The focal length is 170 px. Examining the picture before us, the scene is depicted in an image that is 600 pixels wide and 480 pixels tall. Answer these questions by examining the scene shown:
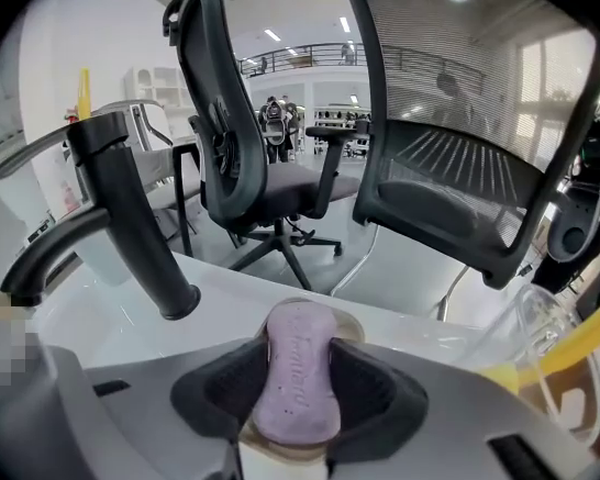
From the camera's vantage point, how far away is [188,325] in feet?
0.431

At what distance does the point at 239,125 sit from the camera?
35.8cm

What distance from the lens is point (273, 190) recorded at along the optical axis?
0.458 m

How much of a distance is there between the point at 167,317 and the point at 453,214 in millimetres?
515

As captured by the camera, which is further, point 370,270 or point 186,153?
point 370,270

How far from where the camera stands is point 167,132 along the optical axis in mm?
1068

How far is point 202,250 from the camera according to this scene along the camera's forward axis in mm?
1009

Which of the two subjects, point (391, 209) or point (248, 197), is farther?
point (248, 197)

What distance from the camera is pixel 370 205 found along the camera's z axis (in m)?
0.401

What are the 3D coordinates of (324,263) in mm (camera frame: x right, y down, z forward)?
(135, 126, 894)

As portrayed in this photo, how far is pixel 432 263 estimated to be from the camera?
846mm

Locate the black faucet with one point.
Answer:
(131, 210)

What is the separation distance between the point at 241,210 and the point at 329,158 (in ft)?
0.922

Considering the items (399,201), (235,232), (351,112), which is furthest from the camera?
(351,112)

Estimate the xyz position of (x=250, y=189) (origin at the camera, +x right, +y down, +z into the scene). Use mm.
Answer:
(-128, -131, 413)

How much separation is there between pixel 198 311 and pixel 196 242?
3.748 ft

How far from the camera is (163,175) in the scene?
1.690 ft

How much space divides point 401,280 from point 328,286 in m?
0.393
